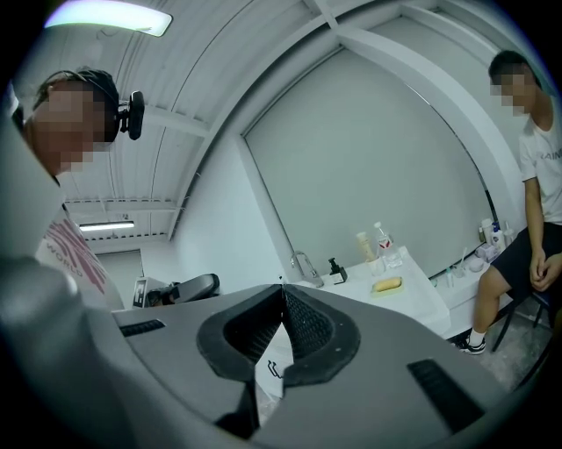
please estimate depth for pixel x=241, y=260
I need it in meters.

1.29

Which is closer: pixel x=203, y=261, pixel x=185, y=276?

pixel x=203, y=261

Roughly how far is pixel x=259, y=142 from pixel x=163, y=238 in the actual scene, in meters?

4.15

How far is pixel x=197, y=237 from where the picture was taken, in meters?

2.03

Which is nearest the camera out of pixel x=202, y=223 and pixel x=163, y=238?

pixel x=202, y=223

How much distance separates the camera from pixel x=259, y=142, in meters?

1.32

